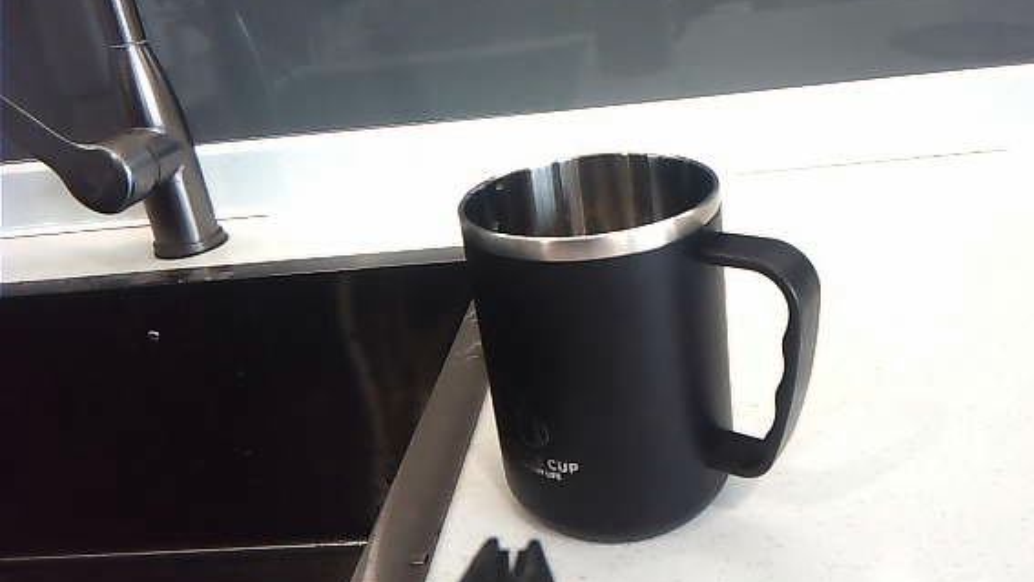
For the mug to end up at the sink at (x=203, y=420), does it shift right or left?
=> left
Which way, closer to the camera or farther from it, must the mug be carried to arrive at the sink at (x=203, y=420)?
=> farther
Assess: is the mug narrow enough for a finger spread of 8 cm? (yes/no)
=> No.
